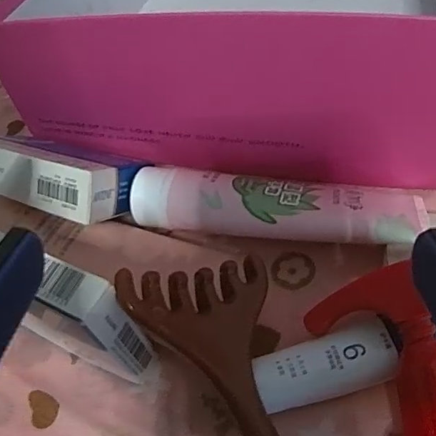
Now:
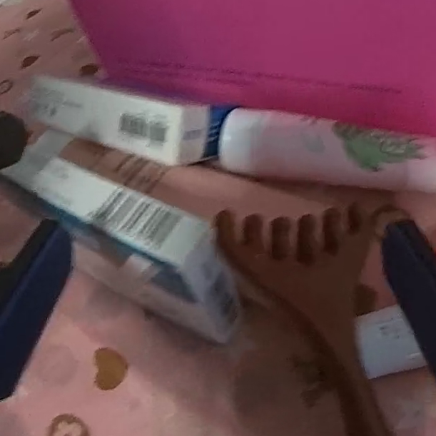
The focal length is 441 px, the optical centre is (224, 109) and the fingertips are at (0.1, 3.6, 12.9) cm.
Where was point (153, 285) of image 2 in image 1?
[70, 334]
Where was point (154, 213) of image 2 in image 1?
[62, 272]
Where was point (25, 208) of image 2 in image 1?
out of view
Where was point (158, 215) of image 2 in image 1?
[65, 274]
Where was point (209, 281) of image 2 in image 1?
[115, 331]
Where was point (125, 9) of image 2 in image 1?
[40, 75]
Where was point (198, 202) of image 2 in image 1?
[106, 259]
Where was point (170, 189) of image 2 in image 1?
[84, 246]
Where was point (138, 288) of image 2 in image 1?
[60, 336]
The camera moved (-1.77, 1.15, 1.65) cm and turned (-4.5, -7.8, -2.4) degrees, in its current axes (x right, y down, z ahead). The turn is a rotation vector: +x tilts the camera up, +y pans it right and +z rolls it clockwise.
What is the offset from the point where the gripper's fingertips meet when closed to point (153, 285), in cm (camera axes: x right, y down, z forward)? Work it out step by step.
In image 1: (70, 334)
Lens distortion: too large to triangulate
Depth ≈ 14.4 cm
Right of the camera ≈ -2.5 cm
Down from the camera ≈ 6.2 cm
From the fingertips = (right, down, depth) − fingertips = (-2.5, 6.2, 14.4) − (0.1, 3.6, 12.9) = (-2.6, 2.6, 1.5) cm
Between the fingers? no
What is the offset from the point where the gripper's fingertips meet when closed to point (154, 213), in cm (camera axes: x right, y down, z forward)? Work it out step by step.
In image 1: (62, 272)
Lens distortion: too large to triangulate
Depth ≈ 13.4 cm
Right of the camera ≈ -2.2 cm
Down from the camera ≈ 3.3 cm
From the fingertips = (right, down, depth) − fingertips = (-2.2, 3.3, 13.4) − (0.1, 3.6, 12.9) = (-2.3, -0.3, 0.5) cm
Between the fingers? maybe
